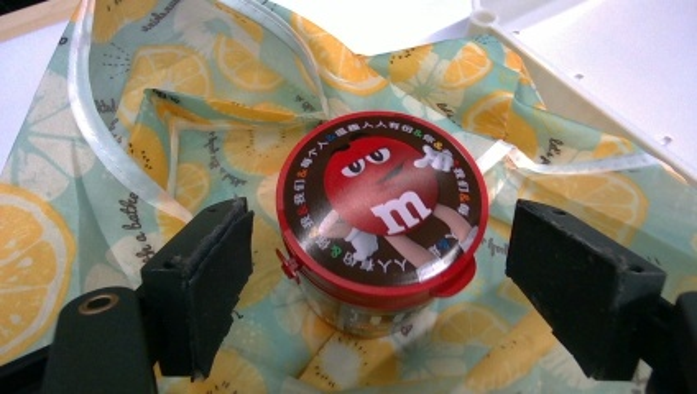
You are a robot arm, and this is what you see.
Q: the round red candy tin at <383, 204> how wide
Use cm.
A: It's about 6.8 cm across.
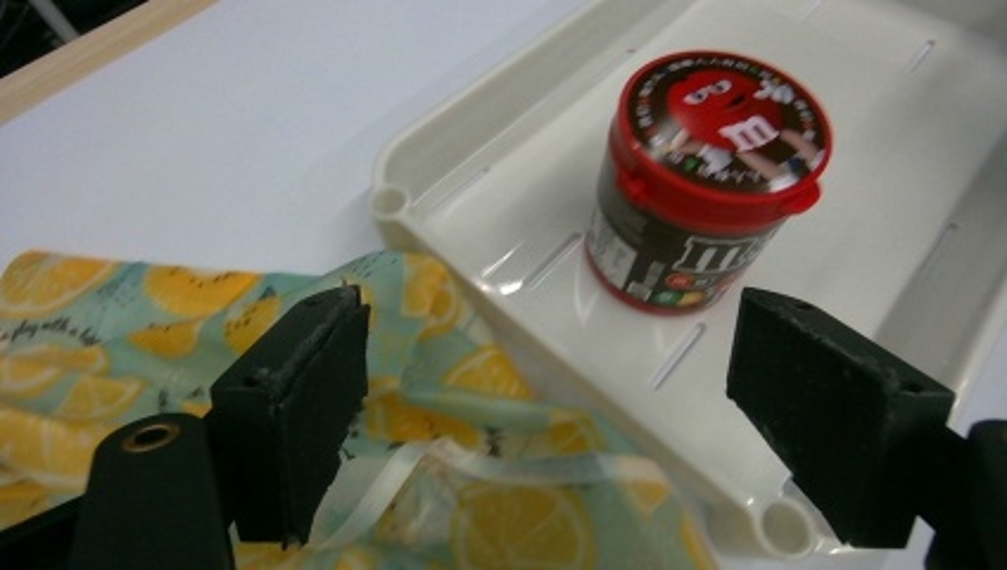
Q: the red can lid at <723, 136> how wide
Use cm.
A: It's about 6.0 cm across.
